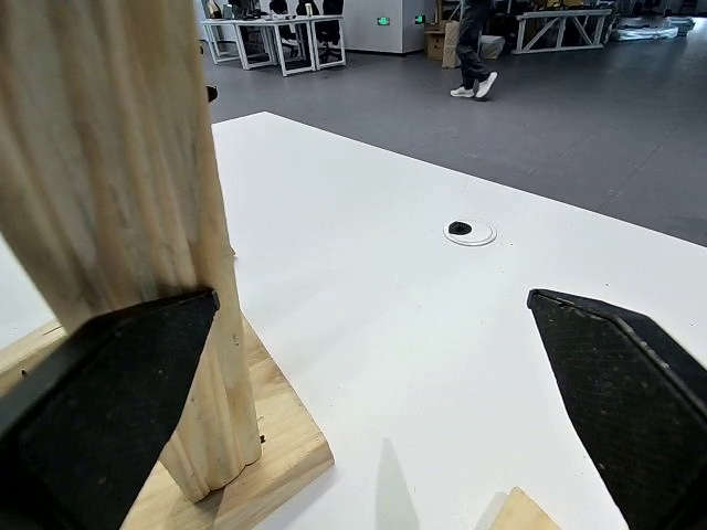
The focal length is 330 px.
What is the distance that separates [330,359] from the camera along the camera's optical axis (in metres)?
0.266

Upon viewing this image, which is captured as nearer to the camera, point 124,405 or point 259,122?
point 124,405

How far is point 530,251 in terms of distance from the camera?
36.3 centimetres

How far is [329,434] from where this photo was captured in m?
0.221

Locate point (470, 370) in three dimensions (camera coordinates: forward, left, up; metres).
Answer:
(0.252, -0.077, -0.067)

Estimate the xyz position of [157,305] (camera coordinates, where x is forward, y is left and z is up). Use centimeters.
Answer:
(7.5, 4.7, -0.5)

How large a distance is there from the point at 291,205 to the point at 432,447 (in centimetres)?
36.8

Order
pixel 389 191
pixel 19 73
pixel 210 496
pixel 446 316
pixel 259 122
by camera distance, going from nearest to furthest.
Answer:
pixel 19 73, pixel 210 496, pixel 446 316, pixel 389 191, pixel 259 122

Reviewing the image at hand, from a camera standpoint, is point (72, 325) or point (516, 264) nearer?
point (72, 325)

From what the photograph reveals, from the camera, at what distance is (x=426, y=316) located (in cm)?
29.7

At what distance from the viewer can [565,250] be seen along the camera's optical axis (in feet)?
1.179

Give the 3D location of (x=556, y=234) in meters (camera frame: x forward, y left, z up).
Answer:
(0.382, -0.214, 0.052)

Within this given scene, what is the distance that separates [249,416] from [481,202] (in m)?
0.397

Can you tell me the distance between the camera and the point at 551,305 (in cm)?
8.6

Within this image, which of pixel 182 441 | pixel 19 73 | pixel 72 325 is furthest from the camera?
pixel 182 441

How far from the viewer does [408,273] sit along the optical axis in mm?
344

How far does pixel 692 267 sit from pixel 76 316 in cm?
46.1

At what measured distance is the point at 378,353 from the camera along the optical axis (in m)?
0.268

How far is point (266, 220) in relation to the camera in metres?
0.446

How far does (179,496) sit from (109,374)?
0.156 meters

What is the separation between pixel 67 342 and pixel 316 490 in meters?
0.176

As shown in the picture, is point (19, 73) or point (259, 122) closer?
point (19, 73)

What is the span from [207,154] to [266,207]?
0.414 meters
